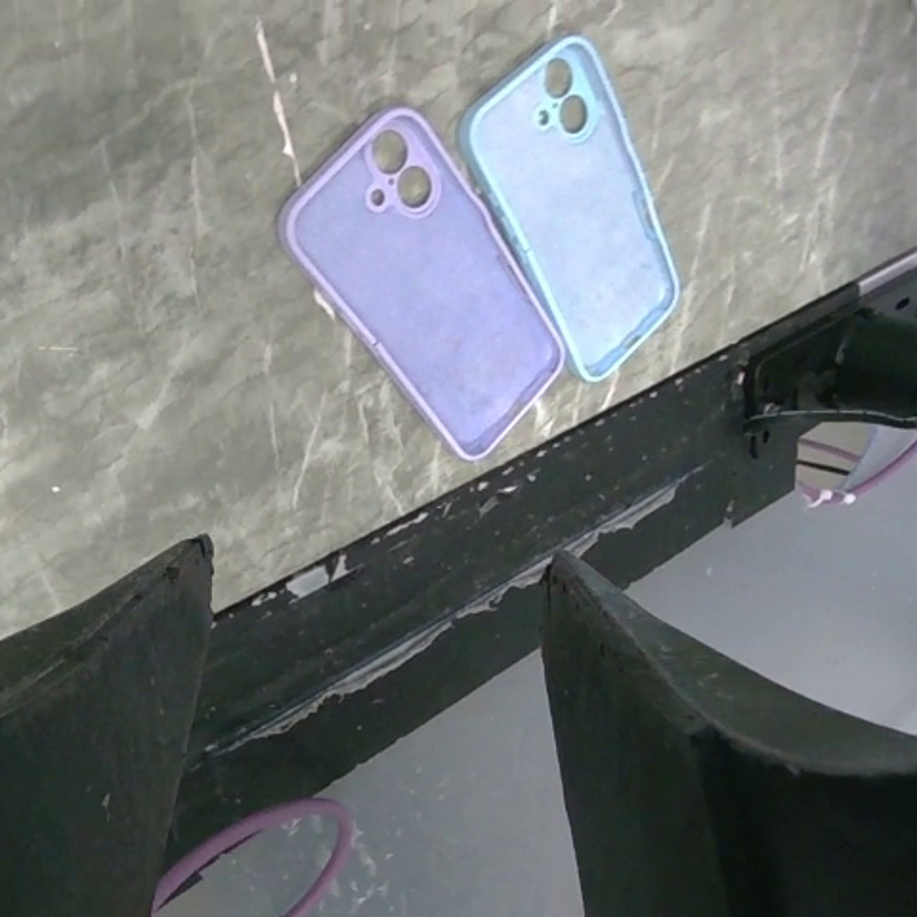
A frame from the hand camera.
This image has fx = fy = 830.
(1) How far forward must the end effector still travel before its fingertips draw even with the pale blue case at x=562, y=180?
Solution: 25.8 centimeters
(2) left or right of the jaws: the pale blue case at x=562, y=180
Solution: right
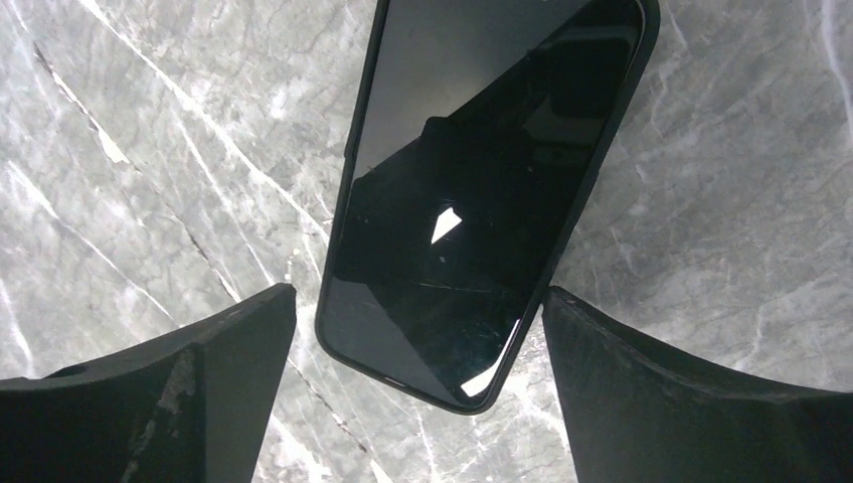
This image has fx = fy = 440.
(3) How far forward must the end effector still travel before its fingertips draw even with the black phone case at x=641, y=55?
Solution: 3.2 centimeters
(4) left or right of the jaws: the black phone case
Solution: right
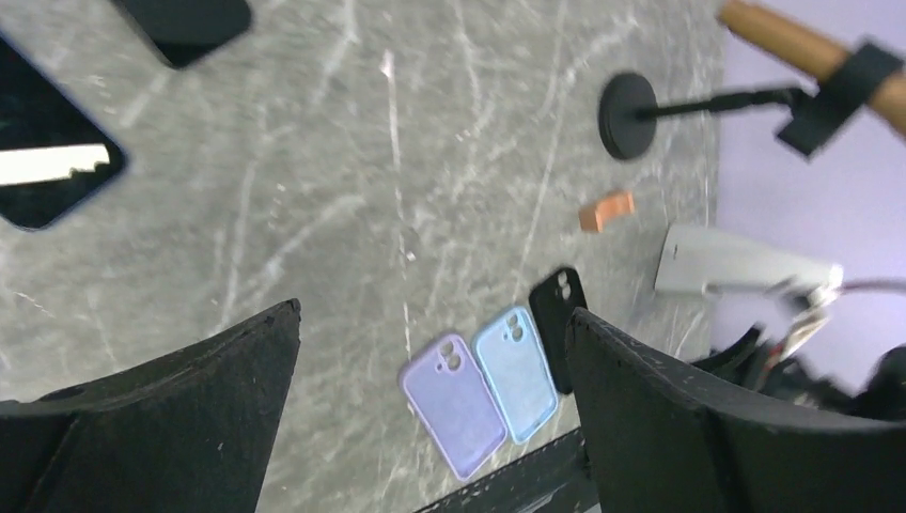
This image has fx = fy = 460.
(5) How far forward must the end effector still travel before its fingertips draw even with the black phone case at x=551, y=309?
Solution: 21.3 centimeters
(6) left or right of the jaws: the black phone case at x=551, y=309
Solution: right
